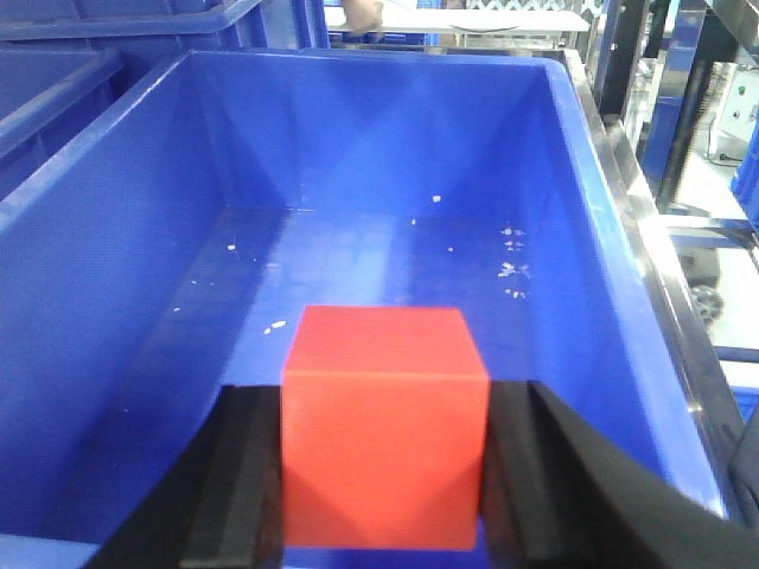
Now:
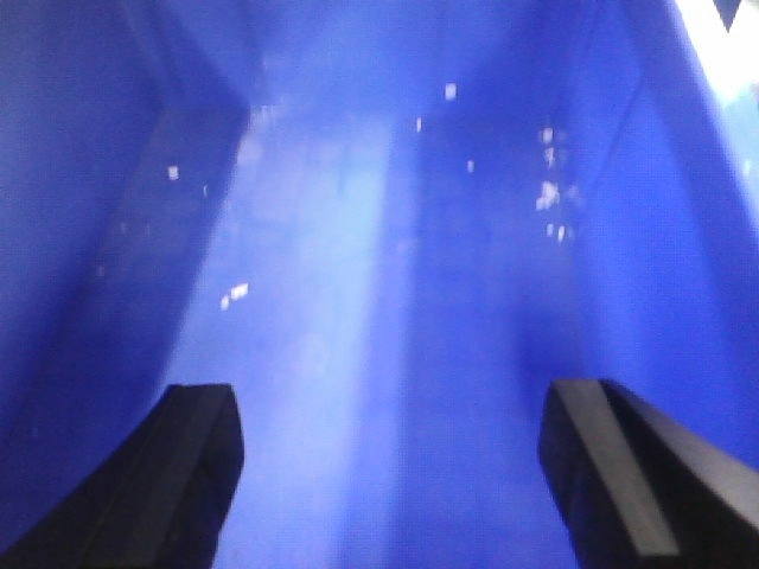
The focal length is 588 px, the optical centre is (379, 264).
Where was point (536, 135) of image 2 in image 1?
[499, 233]
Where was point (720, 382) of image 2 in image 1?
[588, 338]
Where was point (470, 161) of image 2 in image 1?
[450, 248]
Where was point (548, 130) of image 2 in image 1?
[508, 230]
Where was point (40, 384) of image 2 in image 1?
[131, 379]
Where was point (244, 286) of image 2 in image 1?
[283, 321]
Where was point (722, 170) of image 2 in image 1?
[585, 217]
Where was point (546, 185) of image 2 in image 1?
[505, 265]
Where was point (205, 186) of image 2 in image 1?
[255, 257]
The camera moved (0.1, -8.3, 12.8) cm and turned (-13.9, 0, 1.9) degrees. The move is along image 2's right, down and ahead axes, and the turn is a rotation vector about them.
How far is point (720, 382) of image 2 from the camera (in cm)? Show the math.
Same point in image 1: (588, 338)
Lens distortion: small
Without the rotation = (588, 338) rotated by (13.9, 0, -1.9) degrees = (588, 188)
Parallax in y = 188 - 382 = -194 px
Pixels from centre = 188 - 264 = -76 px
Depth = (focal length × move down - pixels from centre × move ahead) / parallax = (588 × (-8.3) - (-76) × 12.8) / (-194) = (-4880.4 - (-972.8)) / (-194) = -3907.6 / (-194) = 20.1 cm
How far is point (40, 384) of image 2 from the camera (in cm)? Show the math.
Same point in image 1: (131, 379)
Lens distortion: small
Without the rotation = (131, 379) rotated by (13.9, 0, -1.9) degrees = (137, 243)
Parallax in y = 243 - 384 = -141 px
Pixels from centre = 243 - 264 = -21 px
Depth = (focal length × move down - pixels from centre × move ahead) / parallax = (588 × (-8.3) - (-21) × 12.8) / (-141) = (-4880.4 - (-268.8)) / (-141) = -4611.6 / (-141) = 32.7 cm
